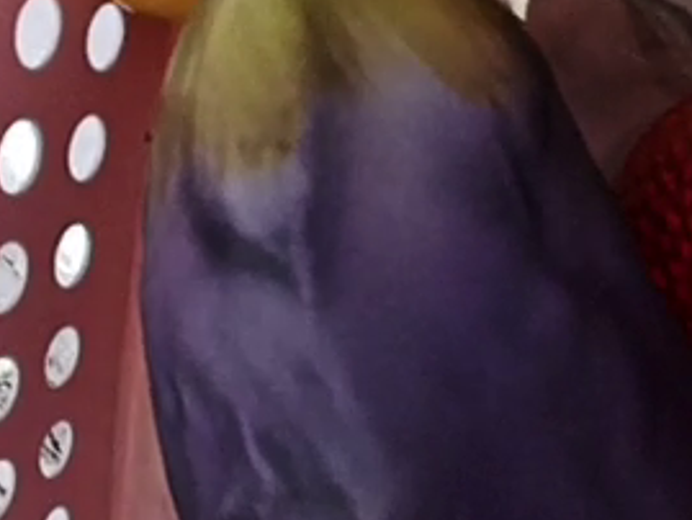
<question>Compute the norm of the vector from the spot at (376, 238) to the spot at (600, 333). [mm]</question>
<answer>Looks like 19 millimetres.</answer>
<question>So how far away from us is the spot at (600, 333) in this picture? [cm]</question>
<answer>6.6 centimetres from the camera.</answer>
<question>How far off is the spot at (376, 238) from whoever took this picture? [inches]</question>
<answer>About 2.5 inches.</answer>
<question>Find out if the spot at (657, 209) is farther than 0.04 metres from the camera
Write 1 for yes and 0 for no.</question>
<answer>1</answer>
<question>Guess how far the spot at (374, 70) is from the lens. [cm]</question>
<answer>Around 6.5 centimetres.</answer>
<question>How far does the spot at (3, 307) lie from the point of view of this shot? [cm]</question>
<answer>10.4 centimetres from the camera.</answer>
